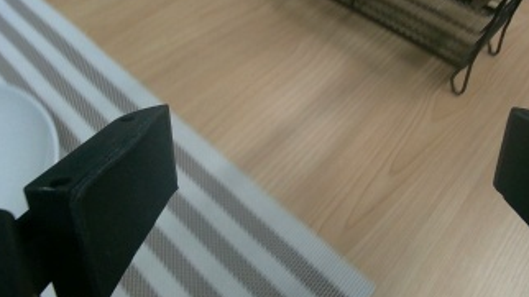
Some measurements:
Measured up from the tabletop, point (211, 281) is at 0.0 inches.
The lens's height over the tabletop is 8.7 inches.
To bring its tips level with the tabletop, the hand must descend 4.9 inches.
